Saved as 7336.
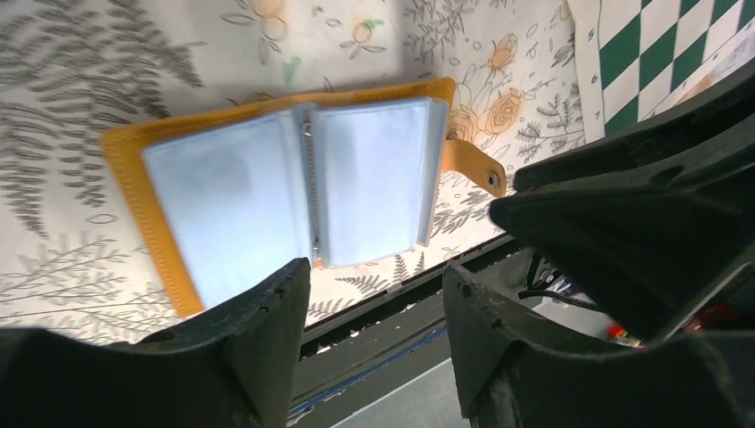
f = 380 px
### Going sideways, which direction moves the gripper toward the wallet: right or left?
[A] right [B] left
B

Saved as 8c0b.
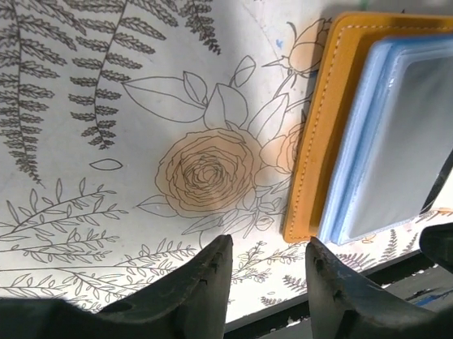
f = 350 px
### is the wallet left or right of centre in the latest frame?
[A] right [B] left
A

